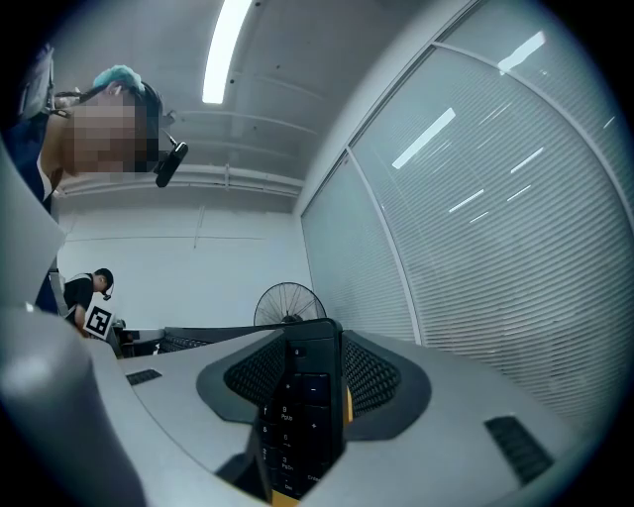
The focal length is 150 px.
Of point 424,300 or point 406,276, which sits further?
point 406,276

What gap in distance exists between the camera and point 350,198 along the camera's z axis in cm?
115.4

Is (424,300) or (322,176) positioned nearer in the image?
(424,300)

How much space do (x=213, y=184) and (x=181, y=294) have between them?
1.309 meters

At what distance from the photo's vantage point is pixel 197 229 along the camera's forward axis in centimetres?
155.4

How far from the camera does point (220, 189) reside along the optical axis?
6.268ft

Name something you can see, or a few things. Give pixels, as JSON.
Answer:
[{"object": "keyboard", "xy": [297, 416]}]

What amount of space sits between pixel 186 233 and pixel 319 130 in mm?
2044

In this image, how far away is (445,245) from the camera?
574 millimetres

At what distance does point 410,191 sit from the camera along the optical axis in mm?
714

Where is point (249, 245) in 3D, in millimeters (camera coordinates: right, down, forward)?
(-846, -145, 1787)

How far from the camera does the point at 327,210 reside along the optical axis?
144.5cm

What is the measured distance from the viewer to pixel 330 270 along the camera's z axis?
4.582ft

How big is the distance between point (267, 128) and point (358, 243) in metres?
2.180

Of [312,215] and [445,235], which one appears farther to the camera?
[312,215]

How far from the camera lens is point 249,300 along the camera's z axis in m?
1.527

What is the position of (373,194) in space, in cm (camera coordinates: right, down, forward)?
(38.9, -42.2, 94.2)

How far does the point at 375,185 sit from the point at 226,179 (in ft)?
5.335
